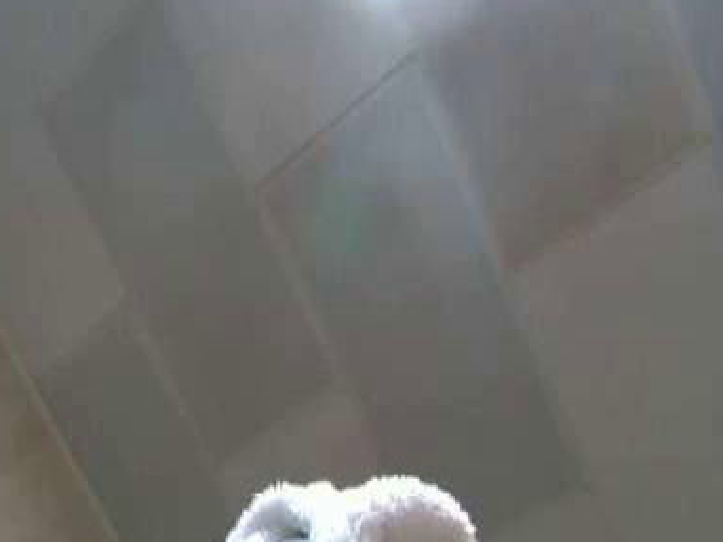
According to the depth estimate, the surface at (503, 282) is forty-one inches from the camera.
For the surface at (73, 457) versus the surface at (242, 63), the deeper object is the surface at (73, 457).
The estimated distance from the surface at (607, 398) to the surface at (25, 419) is forty-three inches.
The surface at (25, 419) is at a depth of forty-five inches.
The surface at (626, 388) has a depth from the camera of forty-two inches.
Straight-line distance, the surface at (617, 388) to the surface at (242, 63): twenty-nine inches.
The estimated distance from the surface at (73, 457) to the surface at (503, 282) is thirty-five inches.
